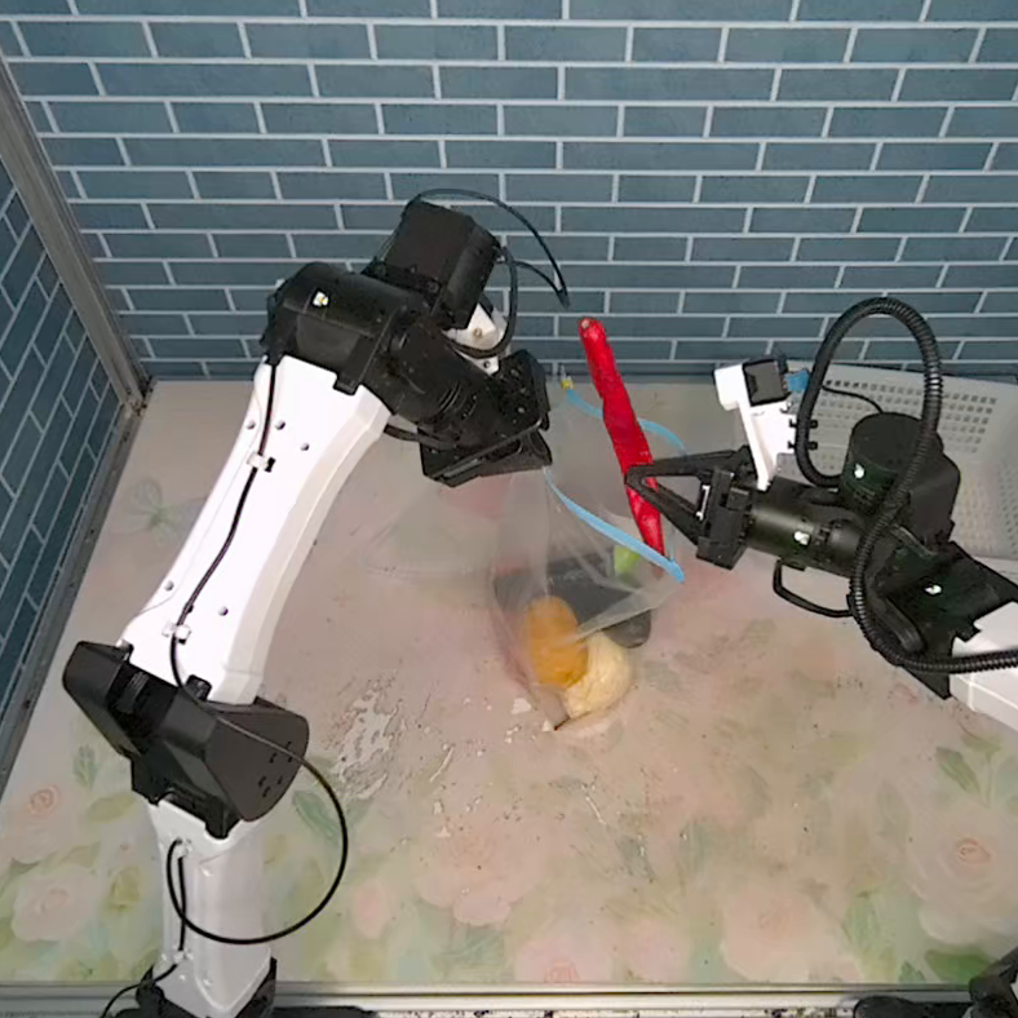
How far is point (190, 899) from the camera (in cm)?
57.8
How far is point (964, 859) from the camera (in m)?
0.86
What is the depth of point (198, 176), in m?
1.04
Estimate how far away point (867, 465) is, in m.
0.59
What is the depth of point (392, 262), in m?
0.58
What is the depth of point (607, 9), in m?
0.90
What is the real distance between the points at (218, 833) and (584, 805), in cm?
42.9
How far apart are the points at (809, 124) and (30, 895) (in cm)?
104.7
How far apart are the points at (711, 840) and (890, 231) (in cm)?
69.7
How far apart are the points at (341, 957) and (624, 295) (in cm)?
77.1
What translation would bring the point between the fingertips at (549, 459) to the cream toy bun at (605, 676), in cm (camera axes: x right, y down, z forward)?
5.2, 20.5, 14.7
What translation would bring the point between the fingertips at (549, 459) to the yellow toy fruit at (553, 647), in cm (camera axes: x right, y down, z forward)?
0.3, 17.0, 10.7
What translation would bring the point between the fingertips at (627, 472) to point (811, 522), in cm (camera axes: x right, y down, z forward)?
12.4, 3.5, -6.6
